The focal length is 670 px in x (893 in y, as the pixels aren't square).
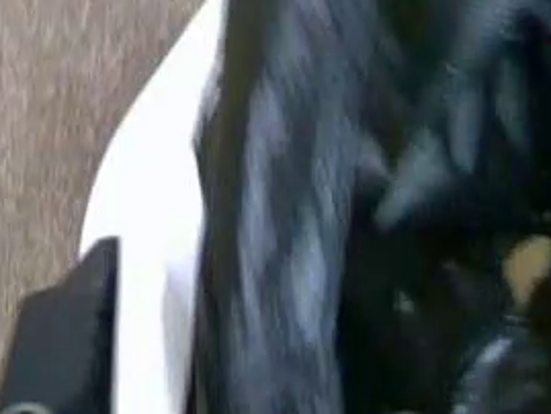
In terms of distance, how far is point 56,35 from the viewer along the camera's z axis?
0.349m

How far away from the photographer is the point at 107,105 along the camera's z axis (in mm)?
360

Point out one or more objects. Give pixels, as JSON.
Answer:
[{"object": "round white plastic trash bin", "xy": [152, 349]}]

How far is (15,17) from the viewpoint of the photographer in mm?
337

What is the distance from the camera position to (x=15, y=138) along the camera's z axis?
325 millimetres

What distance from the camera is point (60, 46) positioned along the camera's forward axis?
0.349 m

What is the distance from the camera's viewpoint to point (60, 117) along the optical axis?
342 millimetres

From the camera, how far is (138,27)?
0.380 metres

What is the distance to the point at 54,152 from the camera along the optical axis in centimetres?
33.6
